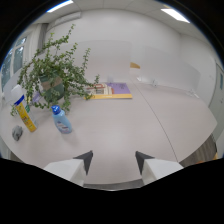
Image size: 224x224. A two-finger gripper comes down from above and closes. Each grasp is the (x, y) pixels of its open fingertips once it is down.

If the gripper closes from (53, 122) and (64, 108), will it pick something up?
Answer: Yes

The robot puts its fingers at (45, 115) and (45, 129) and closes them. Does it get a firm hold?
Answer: No

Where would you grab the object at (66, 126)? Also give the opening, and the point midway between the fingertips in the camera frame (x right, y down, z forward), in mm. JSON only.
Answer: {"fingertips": [[47, 119], [70, 111]], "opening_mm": 79, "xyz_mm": [-160, 9, 227]}

